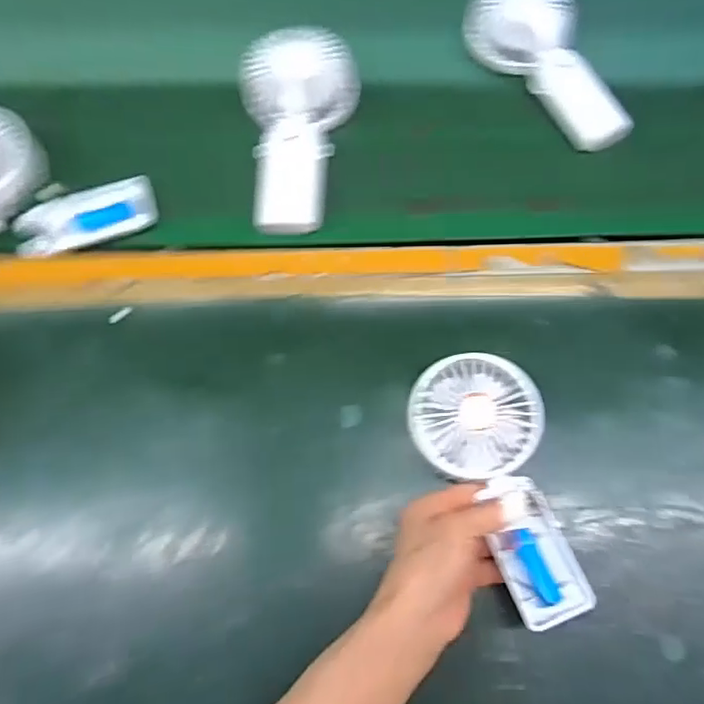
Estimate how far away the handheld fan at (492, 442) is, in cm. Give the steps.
Edges: (441, 359), (594, 608)
Real span ~ 19.9 cm
Span in pixels = sqrt((594 - 441)**2 + (608 - 359)**2) = 292 px
Focal length ~ 600 px
Distance from the camera = focal length * real span / span in pixels = 600 * 19.9 / 292 = 40.9 cm
